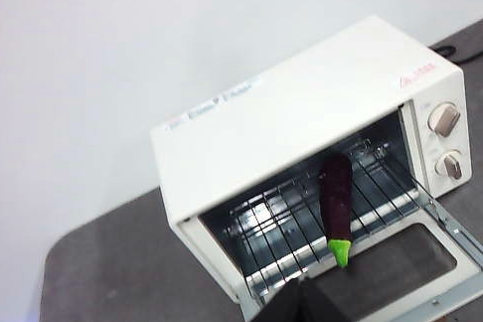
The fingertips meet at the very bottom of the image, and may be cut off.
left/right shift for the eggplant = right by 4.4cm
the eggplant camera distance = 55.1cm
